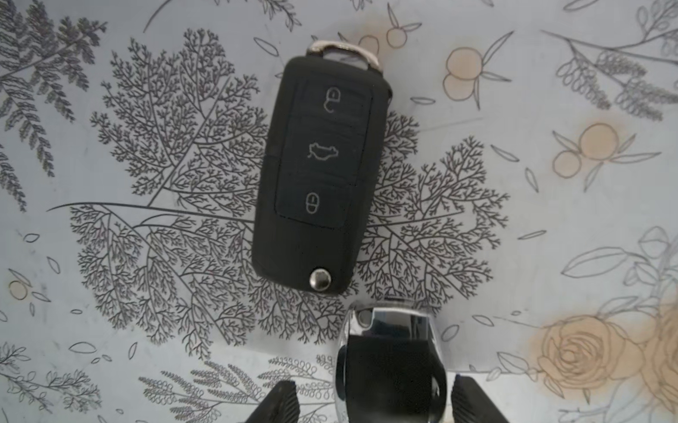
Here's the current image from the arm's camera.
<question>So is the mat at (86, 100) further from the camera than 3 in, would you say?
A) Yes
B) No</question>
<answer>A) Yes</answer>
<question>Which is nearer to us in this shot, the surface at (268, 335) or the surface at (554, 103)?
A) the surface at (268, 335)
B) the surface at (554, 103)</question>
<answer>B) the surface at (554, 103)</answer>
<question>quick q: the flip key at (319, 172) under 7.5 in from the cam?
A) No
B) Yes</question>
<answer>B) Yes</answer>
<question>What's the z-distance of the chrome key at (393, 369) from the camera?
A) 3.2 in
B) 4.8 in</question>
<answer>A) 3.2 in</answer>
